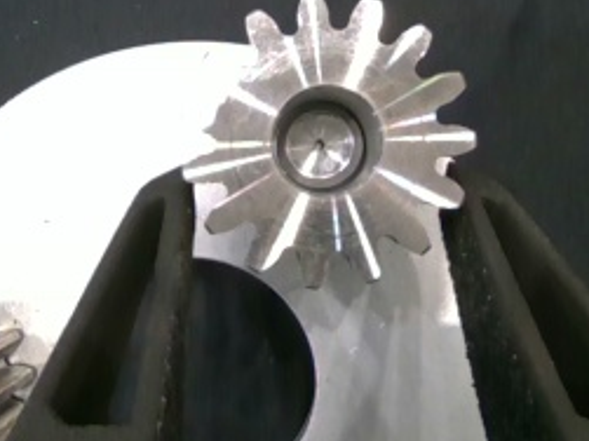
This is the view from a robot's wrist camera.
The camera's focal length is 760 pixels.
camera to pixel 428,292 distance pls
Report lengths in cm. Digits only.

15.0

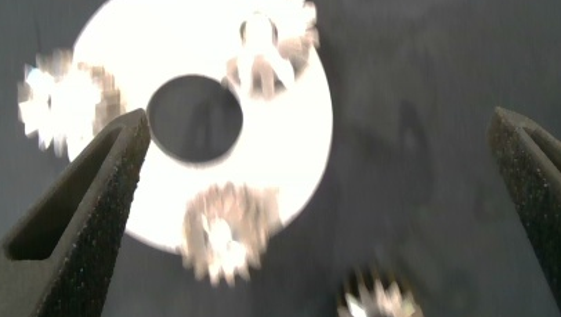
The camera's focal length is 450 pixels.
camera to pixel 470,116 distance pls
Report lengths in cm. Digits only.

22.1

